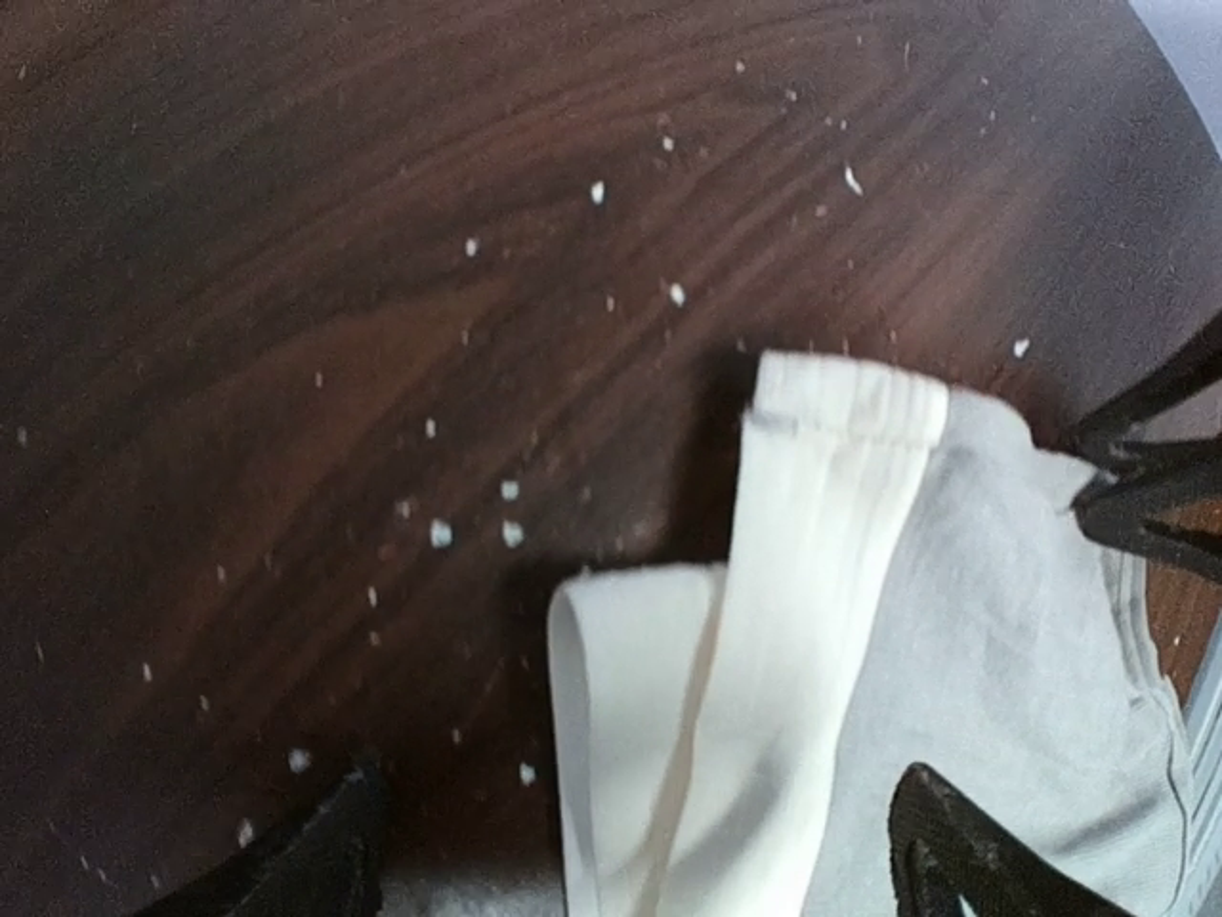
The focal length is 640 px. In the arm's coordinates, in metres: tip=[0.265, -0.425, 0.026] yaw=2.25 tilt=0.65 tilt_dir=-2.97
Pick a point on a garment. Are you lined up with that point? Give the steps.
Garment: pixel (909, 606)
Spot straight below the gripper: (620, 789)
Gap right in the image ≈ 0.068 m
Gap up in the image ≈ 0.029 m
Image right, in the arm's axes = (cos(yaw), sin(yaw)) = (cos(2.25), sin(2.25)) = (-0.628, 0.778)
Image up, in the arm's axes = (-sin(yaw), cos(yaw)) = (-0.778, -0.628)
Move = gap right · image right + gap up · image up = 0.068 · (-0.628, 0.778) + 0.029 · (-0.778, -0.628) = (-0.065, 0.035) m
New position = tip + move = (0.265, -0.425) + (-0.065, 0.035) = (0.200, -0.390) m
Length of the move = √((-0.065)² + 0.035²) = 0.074 m
Lined up (within 0.02 m)? 0.074 ≥ 0.02, so no
